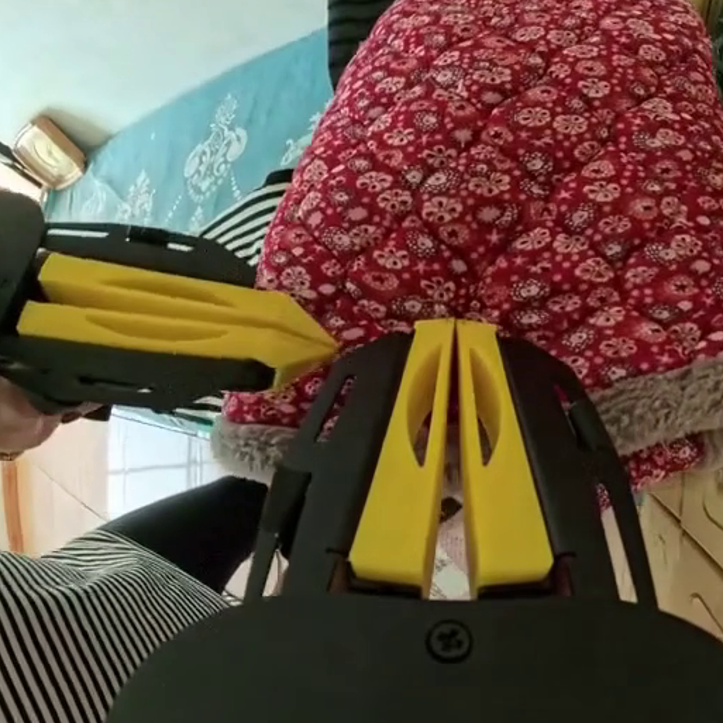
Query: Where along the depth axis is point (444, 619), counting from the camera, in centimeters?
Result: 4.8 cm
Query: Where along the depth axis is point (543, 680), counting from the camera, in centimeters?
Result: 3.9 cm
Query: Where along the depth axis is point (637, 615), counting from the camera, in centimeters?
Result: 4.1 cm
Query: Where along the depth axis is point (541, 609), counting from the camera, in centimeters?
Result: 4.6 cm
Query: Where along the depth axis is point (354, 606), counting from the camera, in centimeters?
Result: 5.2 cm
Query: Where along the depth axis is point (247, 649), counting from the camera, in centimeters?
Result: 4.8 cm
